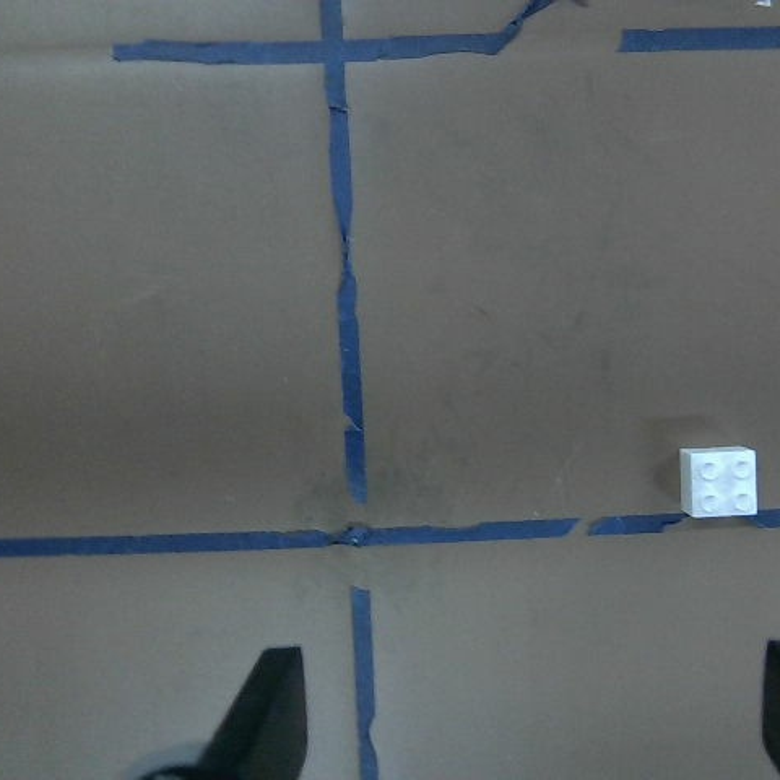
Q: Sideways move to line up with the small white four-stud plastic brick, please.
A: 11 cm to the right
Q: How much further along its pointing direction must the tool tip go to reach the level of the small white four-stud plastic brick?
A: about 21 cm
